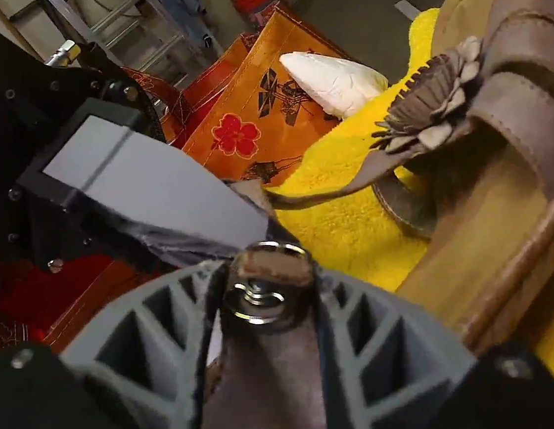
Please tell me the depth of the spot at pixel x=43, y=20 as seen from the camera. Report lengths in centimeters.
251 centimeters
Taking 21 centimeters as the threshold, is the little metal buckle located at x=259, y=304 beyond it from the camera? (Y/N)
N
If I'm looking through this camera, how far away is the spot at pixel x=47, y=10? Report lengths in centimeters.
248 centimeters
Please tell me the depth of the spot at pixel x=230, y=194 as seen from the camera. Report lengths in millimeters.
135 millimeters
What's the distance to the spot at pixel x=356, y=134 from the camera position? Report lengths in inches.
11 inches
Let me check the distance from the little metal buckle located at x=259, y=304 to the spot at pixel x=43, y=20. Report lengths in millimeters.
2957 millimeters
